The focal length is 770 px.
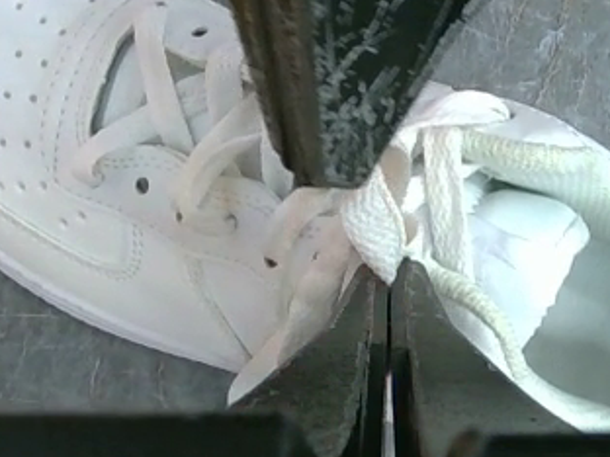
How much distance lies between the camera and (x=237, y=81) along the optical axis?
17.5cm

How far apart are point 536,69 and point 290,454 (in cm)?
25.2

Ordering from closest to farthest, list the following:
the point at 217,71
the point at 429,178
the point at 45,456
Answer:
the point at 45,456 → the point at 429,178 → the point at 217,71

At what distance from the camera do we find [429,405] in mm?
82

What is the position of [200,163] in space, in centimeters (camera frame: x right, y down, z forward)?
(-2.3, -1.5, 17.5)

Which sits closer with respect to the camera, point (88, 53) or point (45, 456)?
point (45, 456)

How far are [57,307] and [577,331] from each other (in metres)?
0.16

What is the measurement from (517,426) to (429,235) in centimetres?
7.6

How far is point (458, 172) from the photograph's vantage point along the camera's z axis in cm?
15.0

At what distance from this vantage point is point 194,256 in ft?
0.61

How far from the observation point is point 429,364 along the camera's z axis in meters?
0.10

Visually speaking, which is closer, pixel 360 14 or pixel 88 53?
pixel 360 14

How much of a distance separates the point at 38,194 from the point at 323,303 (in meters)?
0.09

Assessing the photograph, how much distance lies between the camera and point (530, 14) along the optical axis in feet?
0.88

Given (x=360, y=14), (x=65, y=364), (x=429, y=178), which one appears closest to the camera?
(x=360, y=14)

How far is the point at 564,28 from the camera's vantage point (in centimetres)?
26.7

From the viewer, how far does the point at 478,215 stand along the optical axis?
156 millimetres

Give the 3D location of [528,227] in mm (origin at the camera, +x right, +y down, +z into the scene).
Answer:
(46, 0, 155)

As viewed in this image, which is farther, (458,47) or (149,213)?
(458,47)

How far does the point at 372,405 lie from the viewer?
0.286 ft

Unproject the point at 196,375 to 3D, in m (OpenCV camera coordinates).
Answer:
(-0.034, 0.047, 0.255)

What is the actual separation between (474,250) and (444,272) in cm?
1.0

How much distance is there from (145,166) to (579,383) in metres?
0.14
